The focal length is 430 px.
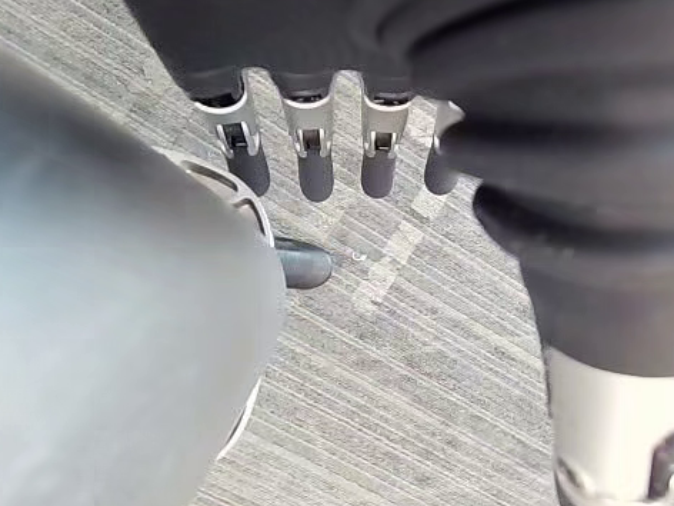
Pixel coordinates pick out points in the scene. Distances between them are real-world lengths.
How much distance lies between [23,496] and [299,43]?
0.309 feet

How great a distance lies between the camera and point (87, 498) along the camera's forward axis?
0.289 feet

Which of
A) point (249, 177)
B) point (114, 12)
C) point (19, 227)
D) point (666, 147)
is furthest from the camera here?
point (114, 12)

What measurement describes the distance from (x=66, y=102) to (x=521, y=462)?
0.77 meters

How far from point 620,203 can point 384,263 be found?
0.56m

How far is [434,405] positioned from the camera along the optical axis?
65.1 centimetres

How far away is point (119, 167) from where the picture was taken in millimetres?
102

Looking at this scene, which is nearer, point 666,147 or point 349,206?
point 666,147

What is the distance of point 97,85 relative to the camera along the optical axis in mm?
582

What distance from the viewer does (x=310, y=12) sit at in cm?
7.9

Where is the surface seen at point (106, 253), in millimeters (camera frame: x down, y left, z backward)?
(0, 46, -93)

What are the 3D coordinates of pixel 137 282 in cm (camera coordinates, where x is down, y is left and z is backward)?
(0.6, 4.2, -9.7)

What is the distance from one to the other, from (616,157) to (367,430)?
2.140ft

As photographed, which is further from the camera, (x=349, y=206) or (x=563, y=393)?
(x=349, y=206)

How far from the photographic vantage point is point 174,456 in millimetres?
107

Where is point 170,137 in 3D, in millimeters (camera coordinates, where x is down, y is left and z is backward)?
(-155, 221, -601)

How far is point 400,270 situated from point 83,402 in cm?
55.4

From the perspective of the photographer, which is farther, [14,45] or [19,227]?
[14,45]

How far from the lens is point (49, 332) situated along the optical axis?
83 millimetres

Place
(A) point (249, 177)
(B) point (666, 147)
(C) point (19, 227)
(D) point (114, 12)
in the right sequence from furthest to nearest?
(D) point (114, 12) → (A) point (249, 177) → (C) point (19, 227) → (B) point (666, 147)

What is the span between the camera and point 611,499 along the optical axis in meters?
0.11

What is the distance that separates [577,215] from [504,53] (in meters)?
0.03

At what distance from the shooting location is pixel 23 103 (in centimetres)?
9.6
